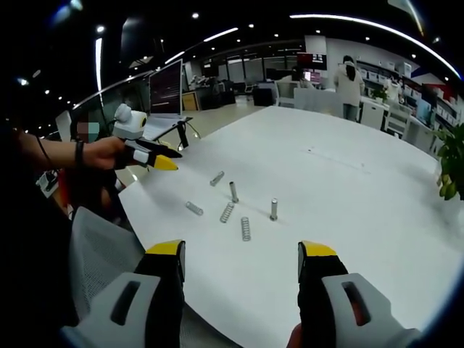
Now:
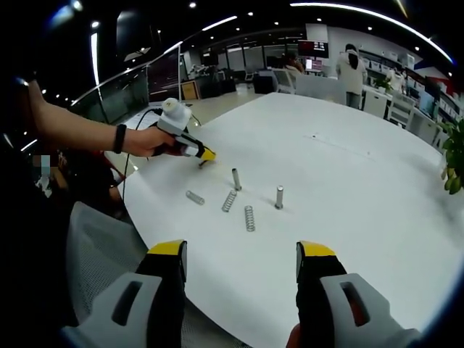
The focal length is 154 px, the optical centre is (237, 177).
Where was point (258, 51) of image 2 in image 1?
[258, 63]
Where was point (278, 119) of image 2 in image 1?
[276, 133]
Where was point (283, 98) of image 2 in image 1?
[280, 111]
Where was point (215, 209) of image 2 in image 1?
[213, 220]
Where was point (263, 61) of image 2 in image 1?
[263, 73]
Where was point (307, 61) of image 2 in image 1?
[306, 73]
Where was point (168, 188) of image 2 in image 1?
[168, 198]
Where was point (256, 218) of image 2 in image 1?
[252, 229]
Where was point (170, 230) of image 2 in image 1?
[170, 238]
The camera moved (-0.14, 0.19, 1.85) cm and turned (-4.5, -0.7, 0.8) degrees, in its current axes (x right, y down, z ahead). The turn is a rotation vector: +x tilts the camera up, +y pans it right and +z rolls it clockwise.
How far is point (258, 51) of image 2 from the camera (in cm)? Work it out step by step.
Match in image 1: (258, 63)
Lens distortion: too large to triangulate
Depth by eye ~ 402.3 cm
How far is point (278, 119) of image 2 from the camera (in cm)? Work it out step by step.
Match in image 1: (276, 133)
Lens distortion: too large to triangulate
Depth by eye ~ 63.8 cm
